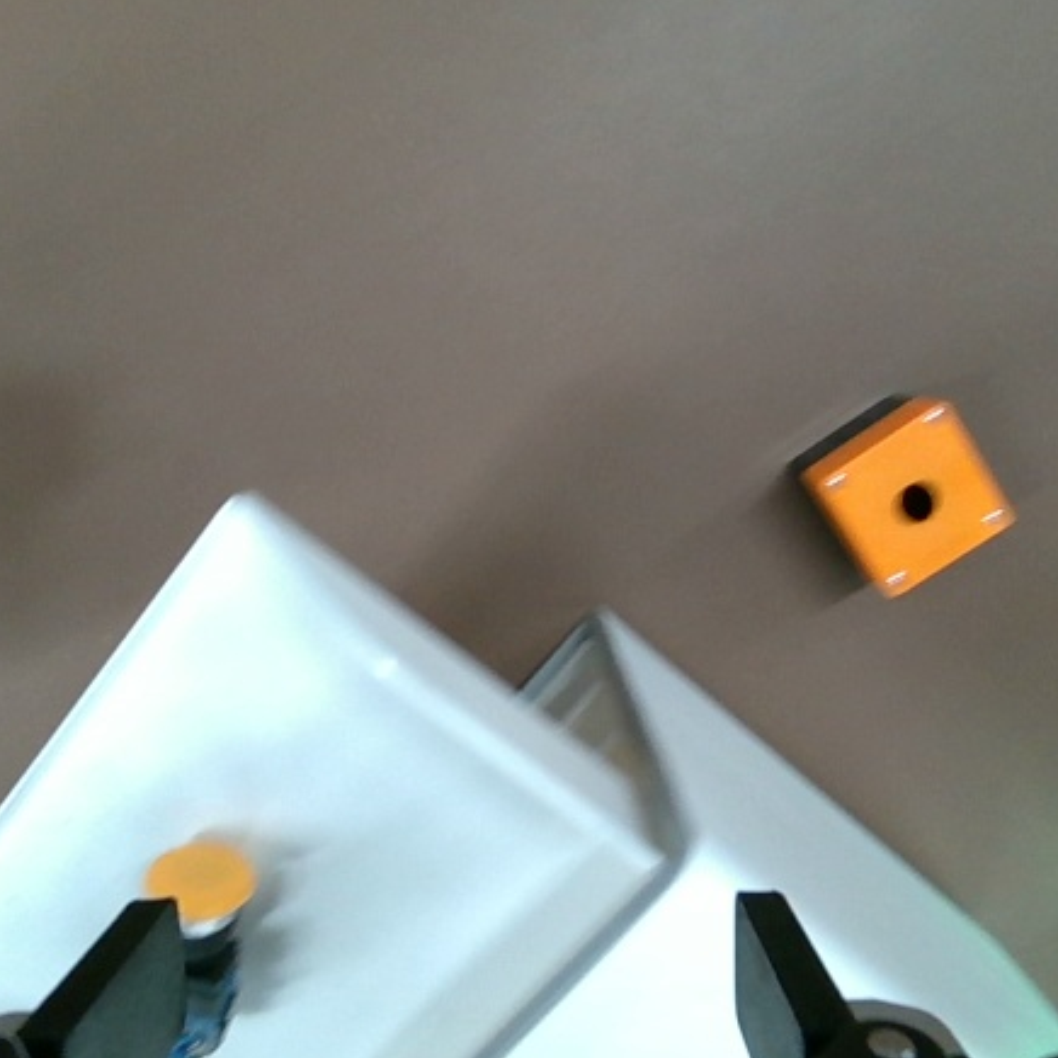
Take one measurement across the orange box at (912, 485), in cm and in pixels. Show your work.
True span ≈ 8.0 cm
Edge pixels: (837, 533), (975, 446)
Span in pixels = √((975 - 837)² + (533 - 446)²) = 163 px
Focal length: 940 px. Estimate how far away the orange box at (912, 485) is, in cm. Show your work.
Depth = focal length · true span / span in pixels = 940 · 8.0 / 163 = 46.1 cm
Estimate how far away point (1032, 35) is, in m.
0.478
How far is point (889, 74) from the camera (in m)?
0.482
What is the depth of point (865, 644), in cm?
56.5
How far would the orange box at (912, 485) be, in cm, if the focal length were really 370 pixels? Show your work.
Depth = focal length · true span / span in pixels = 370 · 8.0 / 163 = 18.2 cm
